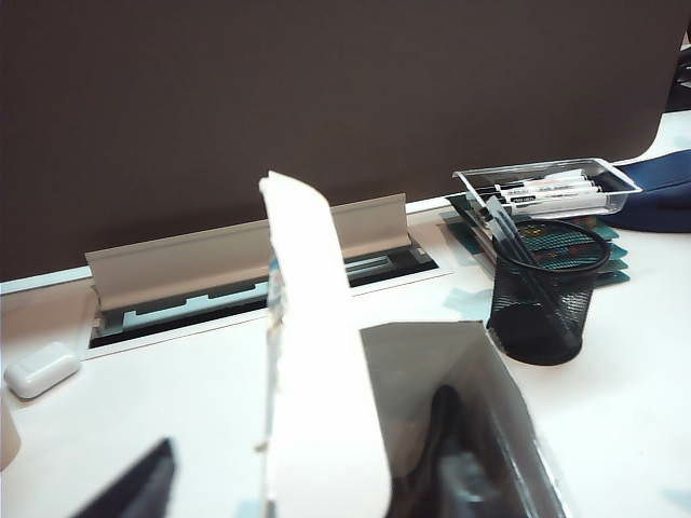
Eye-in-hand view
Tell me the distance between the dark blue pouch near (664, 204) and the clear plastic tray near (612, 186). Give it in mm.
97 mm.
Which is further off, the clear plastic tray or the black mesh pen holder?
The clear plastic tray.
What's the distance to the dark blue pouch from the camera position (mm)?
581 mm.
